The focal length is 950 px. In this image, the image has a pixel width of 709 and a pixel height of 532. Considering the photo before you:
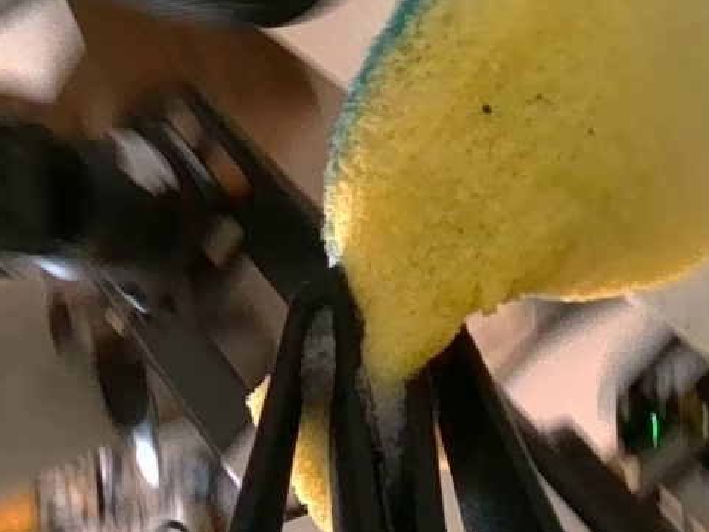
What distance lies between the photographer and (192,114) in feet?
1.936

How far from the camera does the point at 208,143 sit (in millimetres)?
582

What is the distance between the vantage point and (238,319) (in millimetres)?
578

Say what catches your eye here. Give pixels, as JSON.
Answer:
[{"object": "sponge", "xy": [541, 151]}]

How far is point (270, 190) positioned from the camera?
0.565 metres
